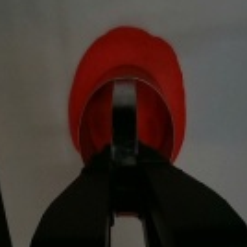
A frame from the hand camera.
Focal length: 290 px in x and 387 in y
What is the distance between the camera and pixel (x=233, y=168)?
0.234 m

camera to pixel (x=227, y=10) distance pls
0.207 m

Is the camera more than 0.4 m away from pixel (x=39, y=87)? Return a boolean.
False

